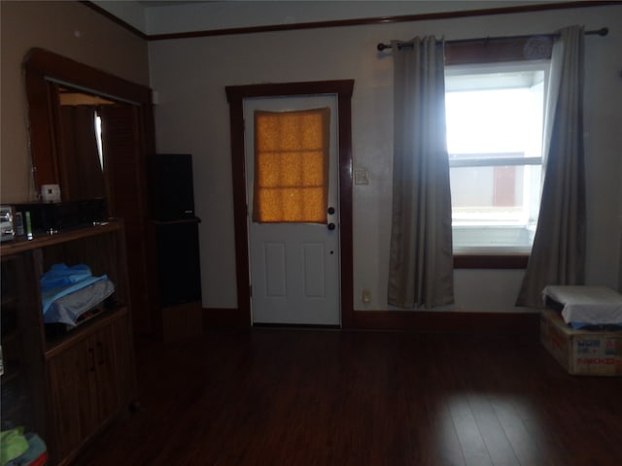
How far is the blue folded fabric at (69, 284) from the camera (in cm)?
223.5
